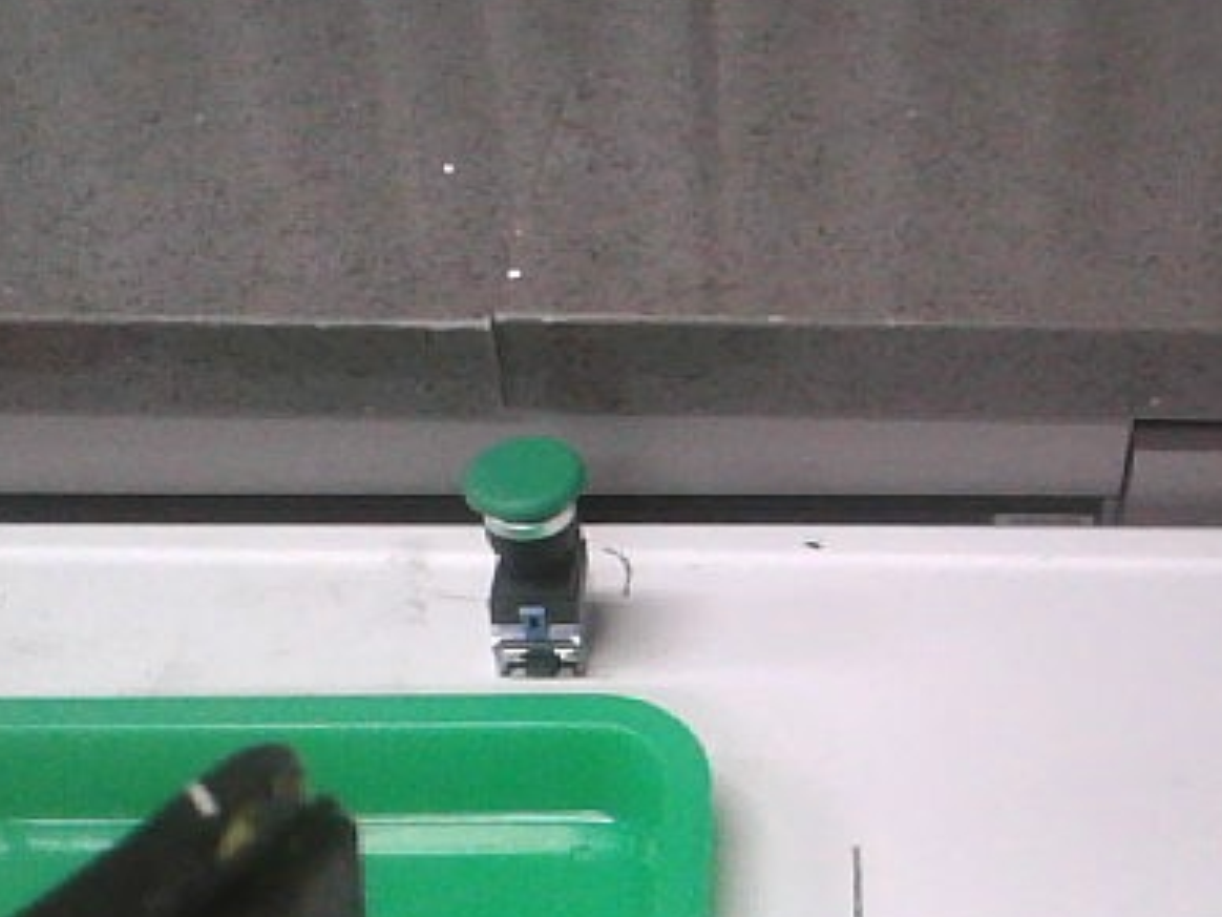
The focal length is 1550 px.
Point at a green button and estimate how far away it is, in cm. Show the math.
Location: (521, 480)
Edge pixels: (464, 480), (584, 480)
Apparent size = 584 − 464 = 120 px
True size ≈ 3.7 cm
Distance from the camera = focal length × true size ÷ apparent size = 1550 × 3.7 ÷ 120 = 47.8 cm
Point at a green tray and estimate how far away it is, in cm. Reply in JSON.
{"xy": [536, 820], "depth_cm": 47.1}
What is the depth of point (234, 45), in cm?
70.7
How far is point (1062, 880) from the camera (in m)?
0.457
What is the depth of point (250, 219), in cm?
57.8
